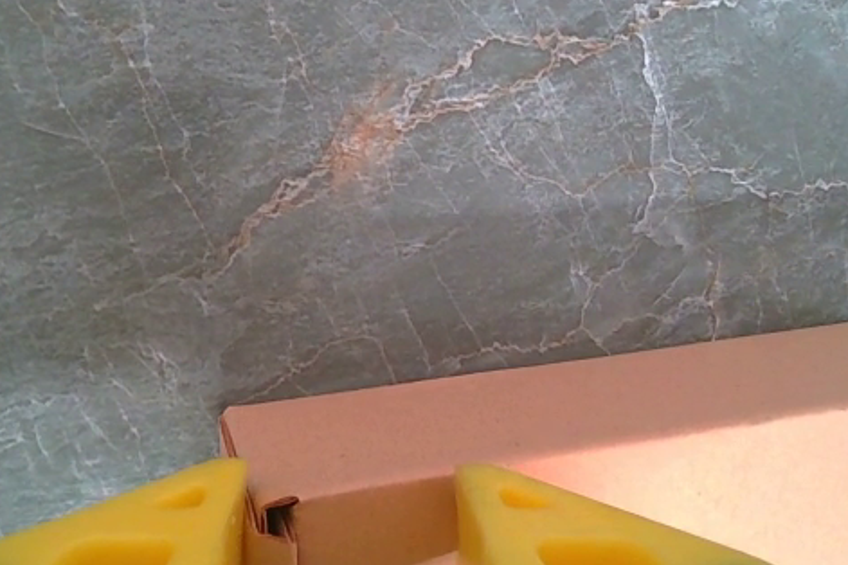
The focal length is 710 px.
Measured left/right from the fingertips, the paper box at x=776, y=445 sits 6.5 centimetres right.
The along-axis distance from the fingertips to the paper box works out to 1.4 centimetres.
